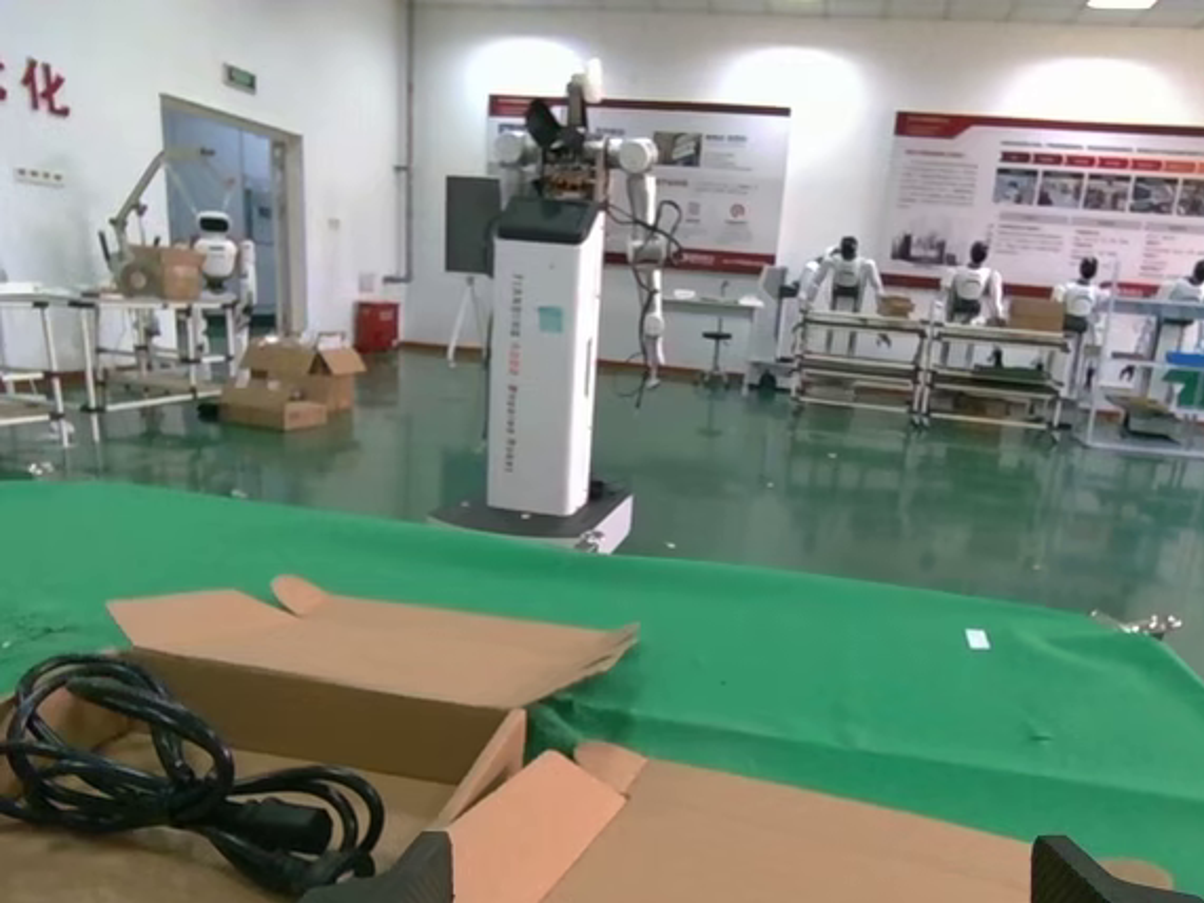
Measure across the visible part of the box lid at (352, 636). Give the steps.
Physical size ≈ 32.4 cm
Edge pixels: (113, 601), (595, 673)
Size in the image = √((595 − 113)² + (673 − 601)²) = 487 px
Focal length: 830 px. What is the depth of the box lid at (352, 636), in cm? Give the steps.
Distance = focal length × physical size ÷ size in the image = 830 × 32.4 ÷ 487 = 55.2 cm
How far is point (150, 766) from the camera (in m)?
0.452
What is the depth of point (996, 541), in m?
3.628
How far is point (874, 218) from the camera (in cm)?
632.4
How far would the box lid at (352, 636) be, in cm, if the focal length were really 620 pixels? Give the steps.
Distance = focal length × physical size ÷ size in the image = 620 × 32.4 ÷ 487 = 41.2 cm
